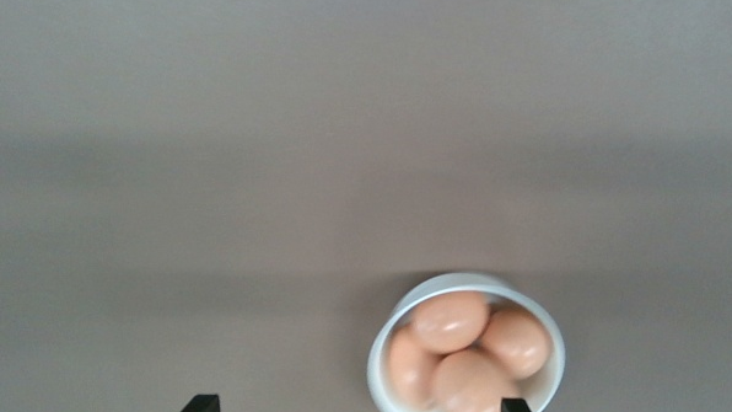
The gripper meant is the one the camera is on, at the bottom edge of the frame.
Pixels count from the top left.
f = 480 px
how far sideways is the top egg at (448, 321) from the tool tip
Use centimetres. No need to be exact. Answer in JSON. Count right as positive. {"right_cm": 4}
if the hand moves 18 cm straight ahead, does it still fall short of the top egg at (448, 321)
Answer in JSON. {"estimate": false}
